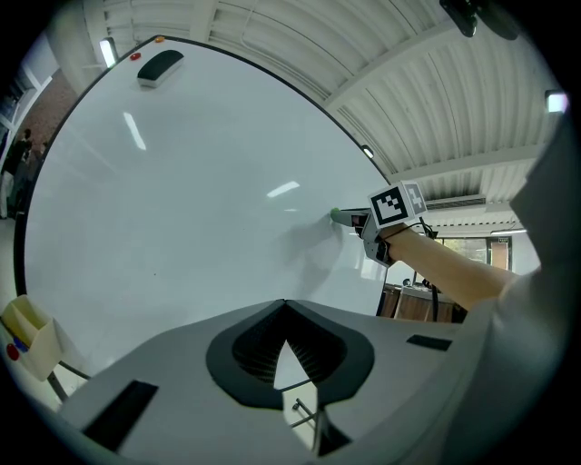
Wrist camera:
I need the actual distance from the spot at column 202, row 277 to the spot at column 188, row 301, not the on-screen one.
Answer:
0.049 m
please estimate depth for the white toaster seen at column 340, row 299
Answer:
white toaster not found
